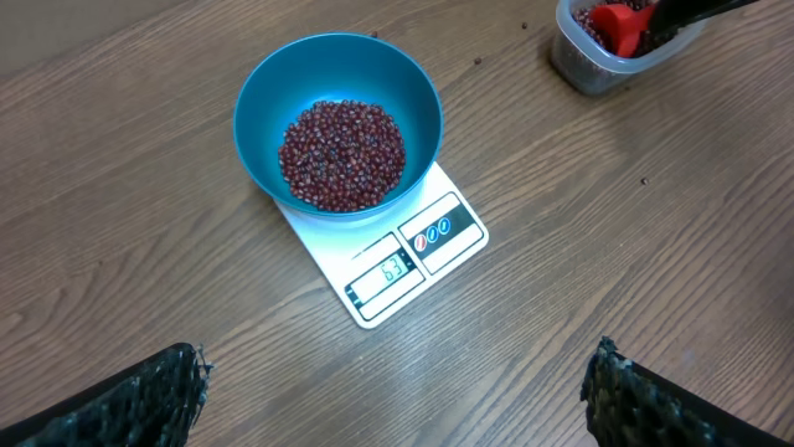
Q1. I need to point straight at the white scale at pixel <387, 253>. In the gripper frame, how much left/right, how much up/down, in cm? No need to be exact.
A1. Shift 1cm to the left and 12cm down.

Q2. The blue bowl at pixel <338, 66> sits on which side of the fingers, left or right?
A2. Left, judging by the image.

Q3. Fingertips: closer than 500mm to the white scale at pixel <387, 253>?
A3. yes

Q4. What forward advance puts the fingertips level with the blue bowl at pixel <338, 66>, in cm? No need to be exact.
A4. Approx. 33cm.

